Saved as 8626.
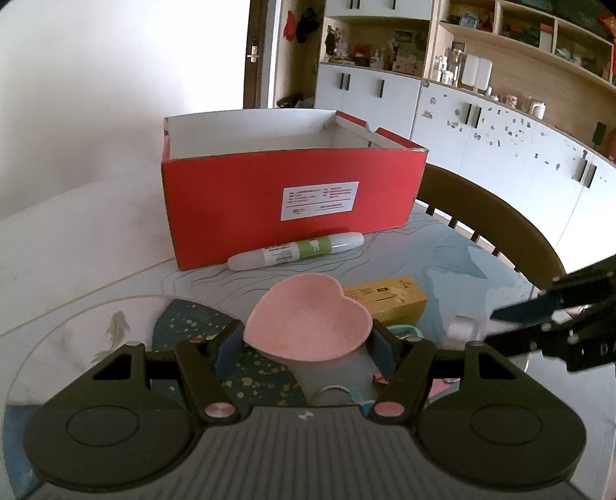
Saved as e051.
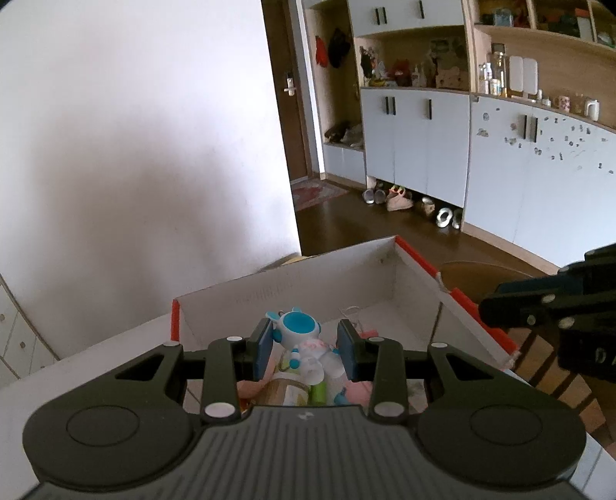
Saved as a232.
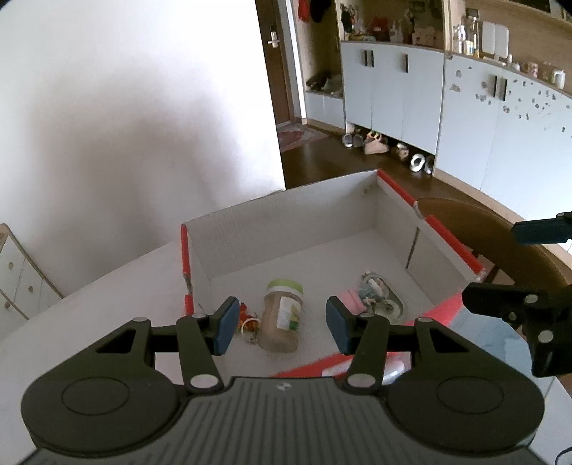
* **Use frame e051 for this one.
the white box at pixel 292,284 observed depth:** 0.321 meters
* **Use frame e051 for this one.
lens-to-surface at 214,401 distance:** 0.061 meters
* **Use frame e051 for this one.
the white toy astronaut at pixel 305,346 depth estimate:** 0.134 meters
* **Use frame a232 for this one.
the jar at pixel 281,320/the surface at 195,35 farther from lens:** The surface at 195,35
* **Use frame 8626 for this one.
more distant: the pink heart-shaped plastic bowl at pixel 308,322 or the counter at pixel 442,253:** The counter
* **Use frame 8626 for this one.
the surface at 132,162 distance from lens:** 0.931 meters
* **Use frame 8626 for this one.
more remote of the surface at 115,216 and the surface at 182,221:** The surface at 115,216
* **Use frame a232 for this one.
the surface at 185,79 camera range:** 0.807 meters
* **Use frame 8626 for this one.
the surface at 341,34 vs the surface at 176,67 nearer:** The surface at 176,67
